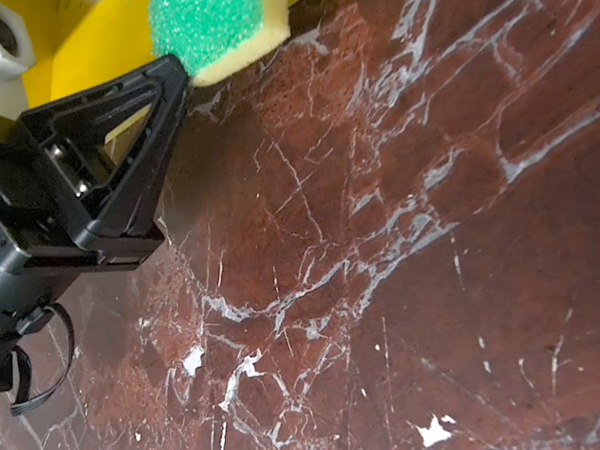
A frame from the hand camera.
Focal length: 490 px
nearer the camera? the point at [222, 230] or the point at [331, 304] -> The point at [331, 304]
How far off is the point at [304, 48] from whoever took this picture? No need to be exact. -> Approximately 0.26 meters
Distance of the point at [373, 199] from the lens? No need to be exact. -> Approximately 0.21 meters
